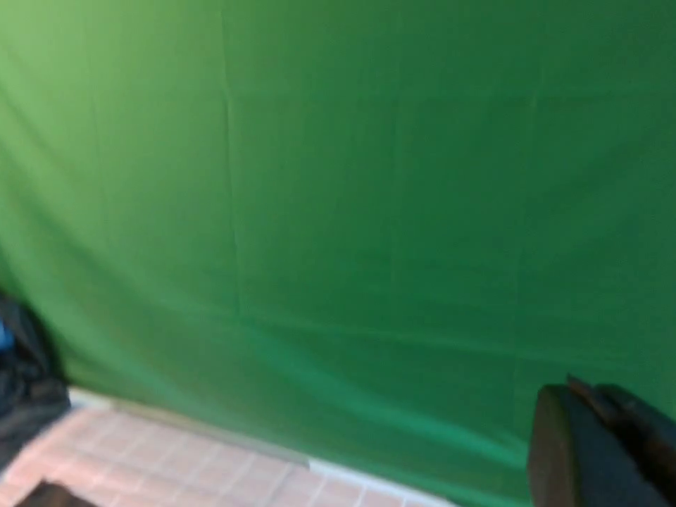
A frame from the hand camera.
Does the gap between the lens and the surface at (287, 234) exceed 60 cm? True or false?
True.
Depth estimate for the surface at (567, 356), please. Measure in centimeters. Just the number.
65.0
Quick check: how far is the surface at (287, 234) from the surface at (533, 283) (centimeters)? Just the number.
27.6
closer to camera: the surface at (65, 459) or the surface at (533, 283)?
surface at (533, 283)
